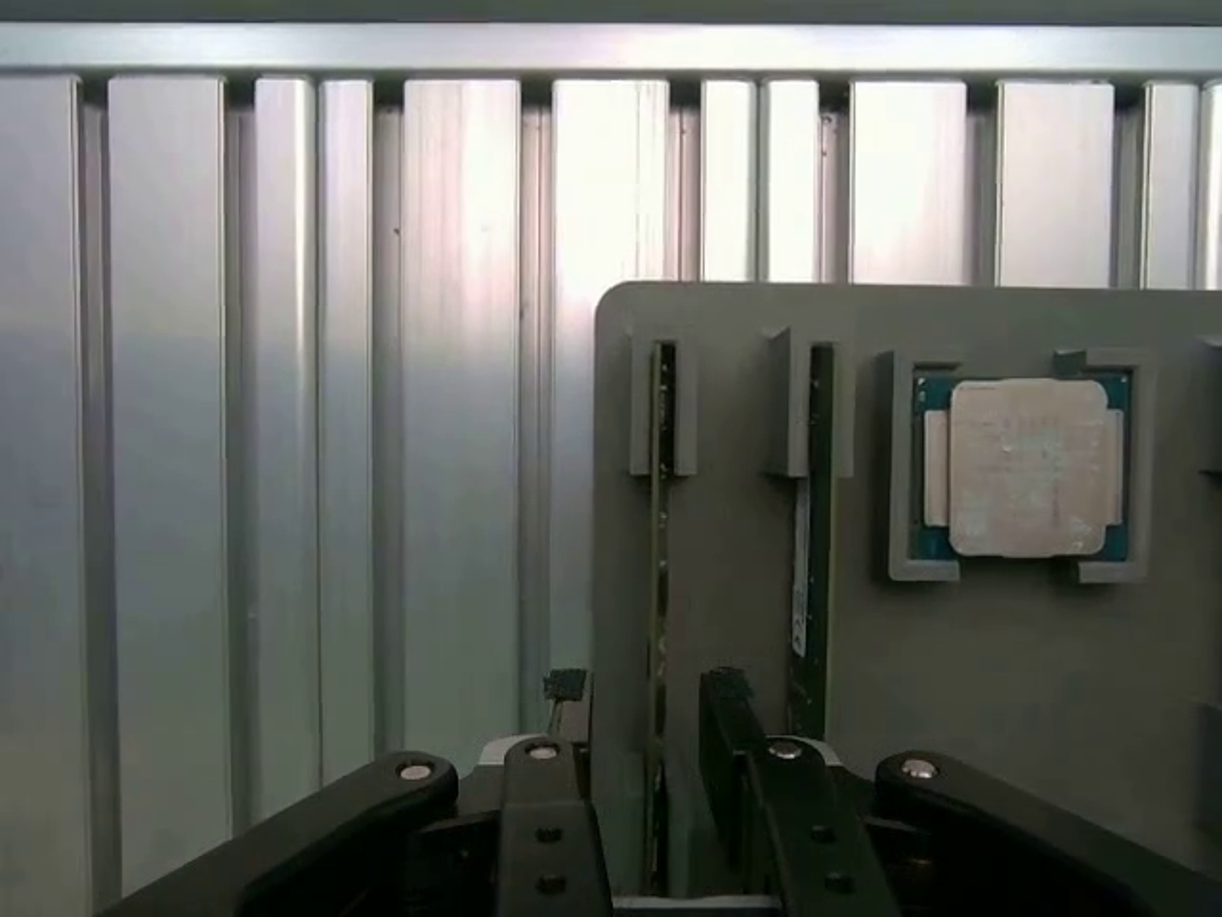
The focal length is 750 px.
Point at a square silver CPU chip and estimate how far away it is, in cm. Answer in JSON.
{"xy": [1033, 476], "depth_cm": 18.1}
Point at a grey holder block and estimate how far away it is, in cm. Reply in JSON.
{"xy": [1131, 362], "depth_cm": 18.3}
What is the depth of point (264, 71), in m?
0.200
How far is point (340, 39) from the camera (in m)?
0.199
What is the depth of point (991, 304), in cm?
19.4
